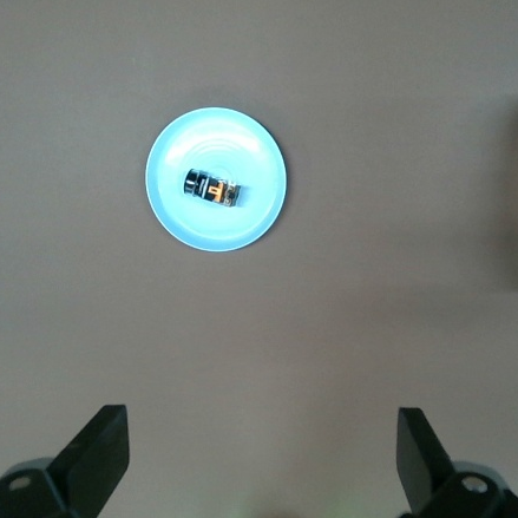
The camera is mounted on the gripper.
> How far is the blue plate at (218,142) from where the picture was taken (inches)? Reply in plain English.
Along the camera's viewing axis, the blue plate at (218,142) is 23.4 in out.
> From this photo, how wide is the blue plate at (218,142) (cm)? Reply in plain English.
To fit around the blue plate at (218,142), the fingers should spread 18.3 cm.
